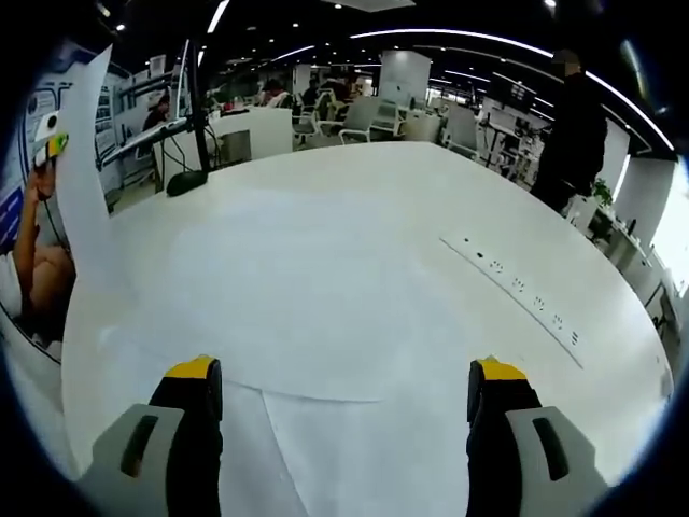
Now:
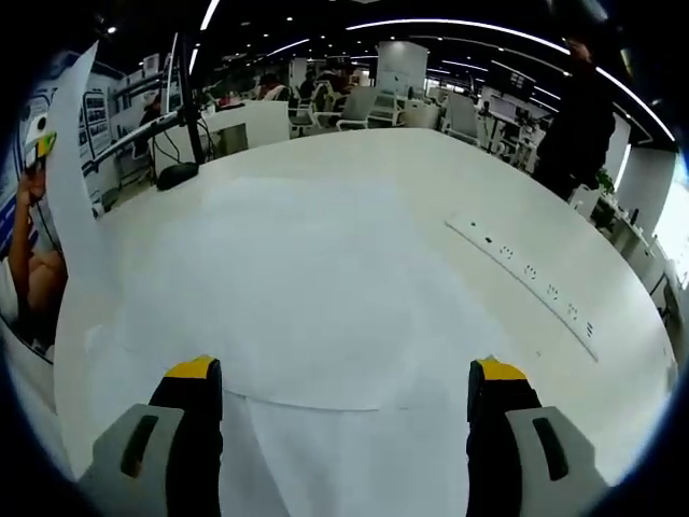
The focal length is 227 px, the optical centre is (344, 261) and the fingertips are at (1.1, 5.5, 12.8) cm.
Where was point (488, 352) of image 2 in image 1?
[487, 353]
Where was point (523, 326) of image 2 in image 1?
[509, 334]
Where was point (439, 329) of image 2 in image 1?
[431, 335]
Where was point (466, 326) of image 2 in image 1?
[455, 333]
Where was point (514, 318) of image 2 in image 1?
[500, 326]
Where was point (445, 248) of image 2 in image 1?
[438, 262]
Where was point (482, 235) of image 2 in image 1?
[474, 250]
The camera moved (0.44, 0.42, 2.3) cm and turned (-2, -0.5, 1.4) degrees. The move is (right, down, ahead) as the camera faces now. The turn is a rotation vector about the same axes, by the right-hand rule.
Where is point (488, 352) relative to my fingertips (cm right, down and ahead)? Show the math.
Same point in image 1: (487, 353)
Lens distortion: too large to triangulate
Depth ≈ 14.4 cm
Right of the camera ≈ 11.4 cm
Down from the camera ≈ 7.3 cm
From the fingertips = (right, down, depth) - fingertips = (11.4, 7.3, 14.4) - (1.1, 5.5, 12.8) = (10.3, 1.8, 1.6) cm
Between the fingers? no
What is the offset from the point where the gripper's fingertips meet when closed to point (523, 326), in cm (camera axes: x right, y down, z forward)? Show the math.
Same point in image 1: (509, 334)
Lens distortion: too large to triangulate
Depth ≈ 15.8 cm
Right of the camera ≈ 16.9 cm
Down from the camera ≈ 6.2 cm
From the fingertips = (right, down, depth) - fingertips = (16.9, 6.2, 15.8) - (1.1, 5.5, 12.8) = (15.8, 0.7, 3.0) cm
Between the fingers? no
